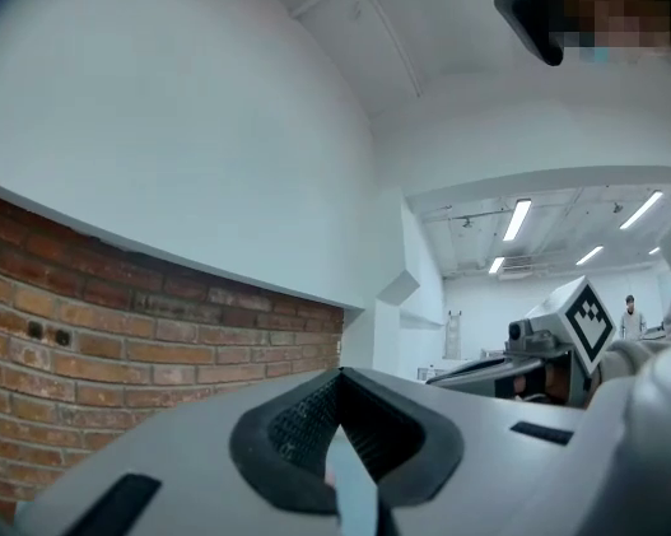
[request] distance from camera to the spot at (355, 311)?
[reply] ~101.2 cm
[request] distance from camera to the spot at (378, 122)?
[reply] ~148.9 cm
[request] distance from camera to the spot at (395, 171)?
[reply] ~125.6 cm
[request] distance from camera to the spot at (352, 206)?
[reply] ~98.6 cm
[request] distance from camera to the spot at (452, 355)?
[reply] ~521.5 cm
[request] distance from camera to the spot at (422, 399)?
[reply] ~6.1 cm
